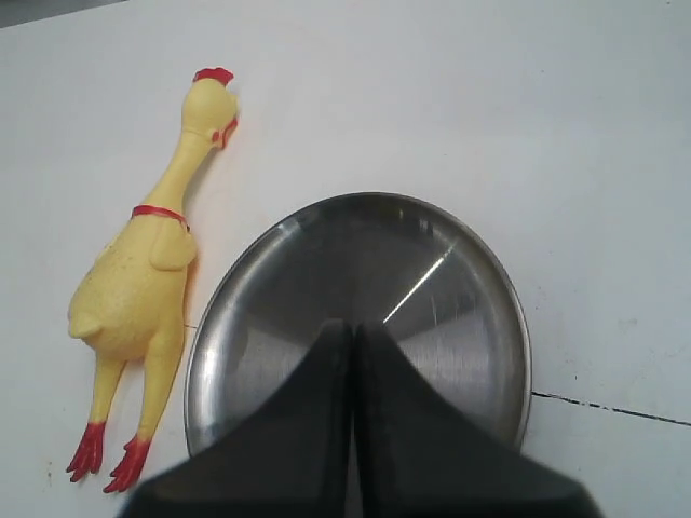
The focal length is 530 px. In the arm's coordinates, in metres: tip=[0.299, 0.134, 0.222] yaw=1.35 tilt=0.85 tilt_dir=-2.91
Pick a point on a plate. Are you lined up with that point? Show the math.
Plate: pixel (432, 271)
Going straight down, the gripper lands at: (513, 430)
Gap right in the image ≈ -0.047 m
Gap up in the image ≈ 0.109 m
Image right, in the arm's axes = (cos(yaw), sin(yaw)) = (cos(1.35), sin(1.35)) = (0.219, 0.976)
Image up, in the arm's axes = (-sin(yaw), cos(yaw)) = (-0.976, 0.219)
Move = gap right × image right + gap up × image up = -0.047 × (0.219, 0.976) + 0.109 × (-0.976, 0.219) = (-0.117, -0.022) m
Goal = tip + move = (0.299, 0.134) + (-0.117, -0.022) = (0.182, 0.112) m
Length of the move = √((-0.117)² + (-0.022)²) = 0.119 m
Lined up (within 0.02 m)? 0.119 ≥ 0.02, so no
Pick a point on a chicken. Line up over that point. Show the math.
Chicken: pixel (141, 281)
Going straight down, the gripper lands at: (513, 430)
Gap right in the image ≈ -0.276 m
Gap up in the image ≈ 0.115 m
Image right, in the arm's axes = (cos(yaw), sin(yaw)) = (cos(1.35), sin(1.35)) = (0.219, 0.976)
Image up, in the arm's axes = (-sin(yaw), cos(yaw)) = (-0.976, 0.219)
Move = gap right × image right + gap up × image up = -0.276 × (0.219, 0.976) + 0.115 × (-0.976, 0.219) = (-0.173, -0.244) m
Goal = tip + move = (0.299, 0.134) + (-0.173, -0.244) = (0.126, -0.110) m
Length of the move = √((-0.173)² + (-0.244)²) = 0.299 m
Lined up before the move (within 0.02 m)? 0.299 ≥ 0.02, so no
